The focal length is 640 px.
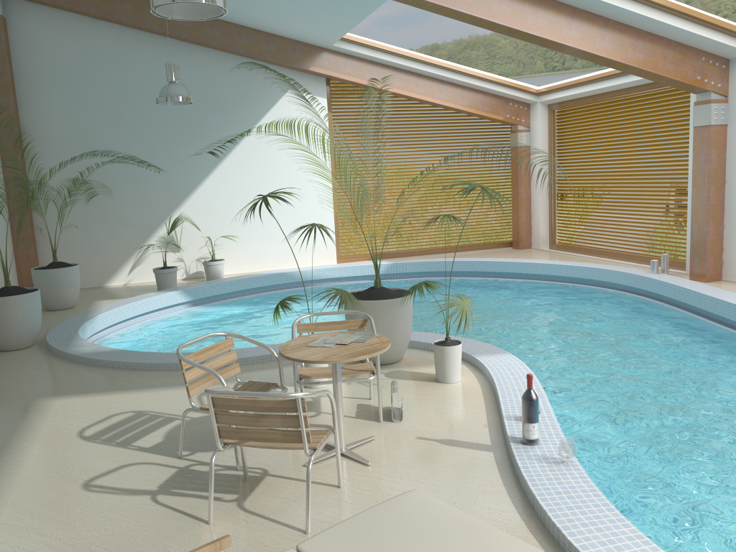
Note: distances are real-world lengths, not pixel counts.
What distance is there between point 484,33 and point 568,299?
37.2 feet

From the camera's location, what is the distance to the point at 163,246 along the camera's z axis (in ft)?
38.7

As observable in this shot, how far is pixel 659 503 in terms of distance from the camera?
379cm

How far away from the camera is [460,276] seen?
1221 centimetres

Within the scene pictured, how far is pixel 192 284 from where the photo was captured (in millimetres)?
10814

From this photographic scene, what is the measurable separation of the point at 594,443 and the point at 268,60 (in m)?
9.37

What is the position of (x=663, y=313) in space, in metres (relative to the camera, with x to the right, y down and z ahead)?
(3.94, 0.49, 8.50)

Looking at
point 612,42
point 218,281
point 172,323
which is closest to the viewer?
point 612,42

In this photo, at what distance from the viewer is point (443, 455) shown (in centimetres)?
401

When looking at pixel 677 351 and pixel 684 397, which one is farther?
pixel 677 351

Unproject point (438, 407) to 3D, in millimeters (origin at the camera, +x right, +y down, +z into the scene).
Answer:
(536, 993, 4827)

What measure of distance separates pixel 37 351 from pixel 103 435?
312 cm

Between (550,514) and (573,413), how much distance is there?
227cm

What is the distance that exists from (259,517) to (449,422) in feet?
5.39

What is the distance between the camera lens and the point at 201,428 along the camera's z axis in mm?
4651

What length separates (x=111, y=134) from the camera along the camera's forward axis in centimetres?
1130

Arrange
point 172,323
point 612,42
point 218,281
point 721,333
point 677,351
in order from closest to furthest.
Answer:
point 677,351 → point 721,333 → point 612,42 → point 172,323 → point 218,281

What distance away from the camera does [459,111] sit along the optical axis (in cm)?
1307

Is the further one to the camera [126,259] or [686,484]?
[126,259]

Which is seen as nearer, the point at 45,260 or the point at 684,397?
the point at 684,397

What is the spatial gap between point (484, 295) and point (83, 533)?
25.6 ft

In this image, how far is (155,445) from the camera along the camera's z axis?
4398 millimetres

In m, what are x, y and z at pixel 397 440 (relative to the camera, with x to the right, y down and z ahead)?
(0.20, 1.10, 4.27)
